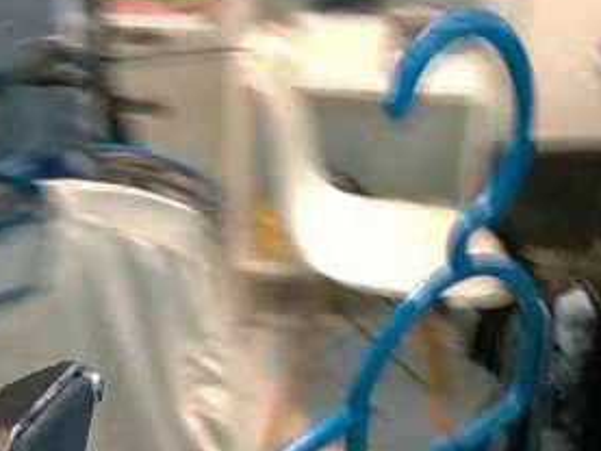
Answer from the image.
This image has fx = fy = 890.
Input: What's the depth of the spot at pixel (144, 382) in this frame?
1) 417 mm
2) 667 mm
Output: 2)
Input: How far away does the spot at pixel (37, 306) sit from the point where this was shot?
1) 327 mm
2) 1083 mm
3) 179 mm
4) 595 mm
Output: 4)
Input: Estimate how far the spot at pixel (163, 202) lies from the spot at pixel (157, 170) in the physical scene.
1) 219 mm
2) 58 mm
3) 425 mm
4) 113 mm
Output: 4)
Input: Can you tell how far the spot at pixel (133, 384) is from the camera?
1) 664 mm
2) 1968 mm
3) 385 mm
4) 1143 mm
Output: 1)
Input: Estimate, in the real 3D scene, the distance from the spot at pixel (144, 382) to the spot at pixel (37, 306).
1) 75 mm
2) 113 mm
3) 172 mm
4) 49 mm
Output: 2)
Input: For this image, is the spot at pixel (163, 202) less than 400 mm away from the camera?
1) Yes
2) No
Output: 2)
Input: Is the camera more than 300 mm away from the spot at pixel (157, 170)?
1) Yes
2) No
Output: 1)
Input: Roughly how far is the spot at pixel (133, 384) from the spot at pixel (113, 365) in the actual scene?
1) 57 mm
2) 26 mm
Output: 2)
